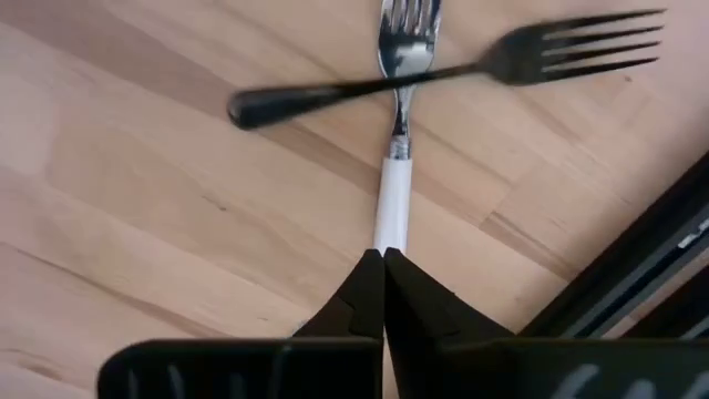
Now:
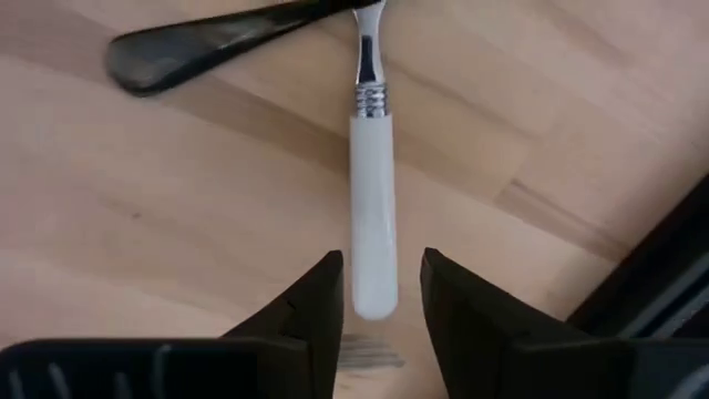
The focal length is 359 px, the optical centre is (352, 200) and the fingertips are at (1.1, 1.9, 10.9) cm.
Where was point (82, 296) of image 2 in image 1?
[169, 262]
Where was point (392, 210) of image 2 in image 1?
[405, 223]
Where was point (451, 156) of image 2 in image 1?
[451, 191]
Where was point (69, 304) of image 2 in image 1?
[158, 267]
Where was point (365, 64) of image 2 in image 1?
[397, 124]
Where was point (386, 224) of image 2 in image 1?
[399, 233]
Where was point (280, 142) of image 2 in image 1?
[334, 169]
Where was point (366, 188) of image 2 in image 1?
[389, 207]
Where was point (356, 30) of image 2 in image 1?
[394, 102]
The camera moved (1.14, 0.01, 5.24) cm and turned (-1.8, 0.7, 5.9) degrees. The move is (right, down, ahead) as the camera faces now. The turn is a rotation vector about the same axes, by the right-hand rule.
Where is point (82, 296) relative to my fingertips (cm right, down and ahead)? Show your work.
Match in image 1: (169, 262)
Lens distortion: small
Without the rotation = (169, 262) rotated by (1.8, -0.7, -5.9) degrees = (171, 269)
Shift in x = 171 − 82 = 89 px
Pixels from centre = 171 − 352 = -181 px
Depth = (focal length × move right − pixels from centre × move ahead) / shift = (359 × 1.14 − (-181) × 5.24) / 89 = (409.26 − (-948.44)) / 89 = 1357.7 / 89 = 15.3 cm
Right of the camera ≈ -11.7 cm
Down from the camera ≈ 4.1 cm
Offset = (right, down, depth) − fingertips = (-11.7, 4.1, 15.3) − (1.1, 1.9, 10.9) = (-12.8, 2.2, 4.4) cm
Between the fingers? no
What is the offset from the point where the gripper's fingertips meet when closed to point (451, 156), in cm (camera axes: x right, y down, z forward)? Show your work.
Match in image 1: (451, 191)
Lens distortion: small
Without the rotation = (451, 191) rotated by (1.8, -0.7, -5.9) degrees = (444, 170)
Shift in y = 170 − 156 = 14 px
Pixels from centre = 170 − 200 = -30 px
Depth = (focal length × move down − pixels from centre × move ahead) / shift = (359 × 0.01 − (-30) × 5.24) / 14 = (3.59 − (-157.2)) / 14 = 160.79 / 14 = 11.5 cm
Right of the camera = (x − centre x) × depth / focal length = (451 − 352) × 11.5 / 359 = 3.2 cm
Down from the camera = (y − centre y) × depth / focal length = (156 − 200) × 11.5 / 359 = -1.4 cm
Offset = (right, down, depth) − fingertips = (3.2, -1.4, 11.5) − (1.1, 1.9, 10.9) = (2.1, -3.3, 0.6) cm
Between the fingers? no
